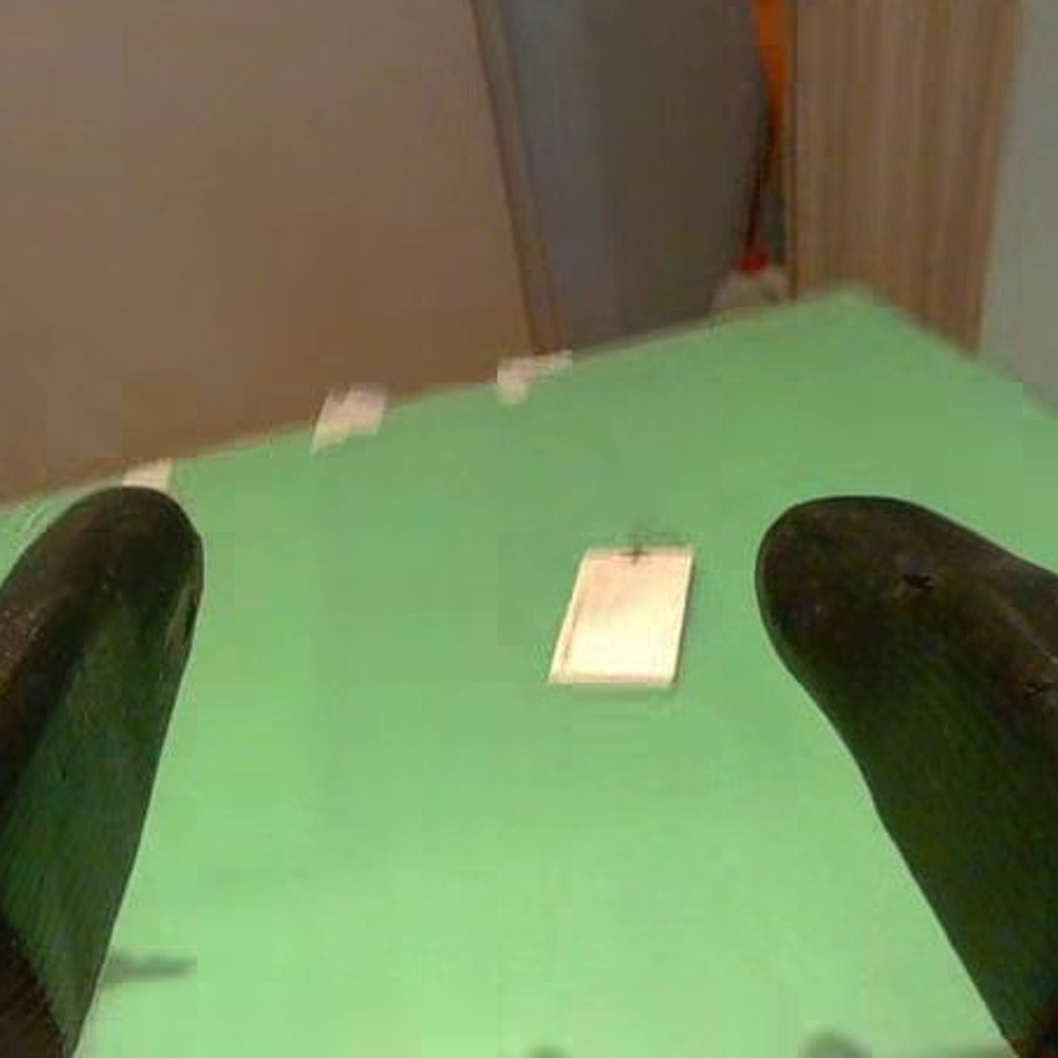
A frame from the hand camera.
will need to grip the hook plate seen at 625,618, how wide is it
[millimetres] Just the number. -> 47
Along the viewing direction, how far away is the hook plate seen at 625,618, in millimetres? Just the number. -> 378
